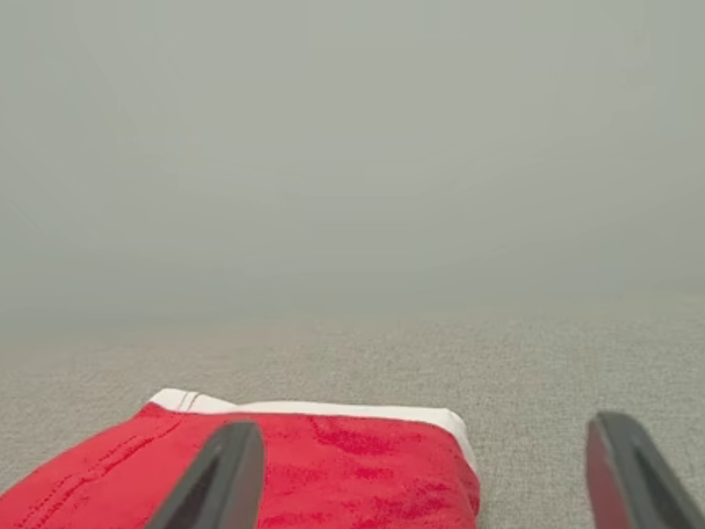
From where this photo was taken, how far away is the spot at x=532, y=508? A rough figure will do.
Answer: 29 cm
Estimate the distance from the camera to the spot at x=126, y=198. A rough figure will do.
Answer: 88 cm
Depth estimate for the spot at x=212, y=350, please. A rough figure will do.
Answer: 51 cm
